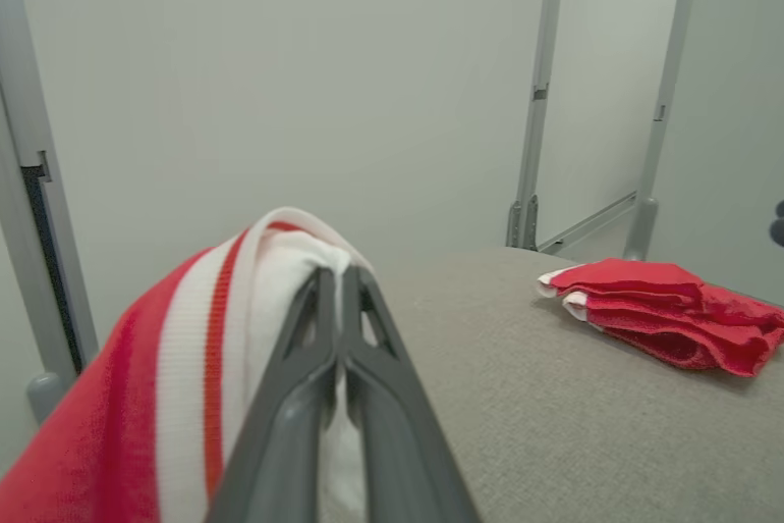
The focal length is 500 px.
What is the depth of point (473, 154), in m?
1.038
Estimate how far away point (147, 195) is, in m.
0.611
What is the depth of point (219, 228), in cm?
69.1
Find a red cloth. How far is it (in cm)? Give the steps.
Position in the image: (704, 327)
Edge pixels: (653, 355), (687, 271)
Apparent size = √((687 − 653)² + (355 − 271)²) = 91 px
Real size ≈ 6.9 cm
Depth = focal length × real size / apparent size = 500 × 6.9 / 91 = 37.9 cm
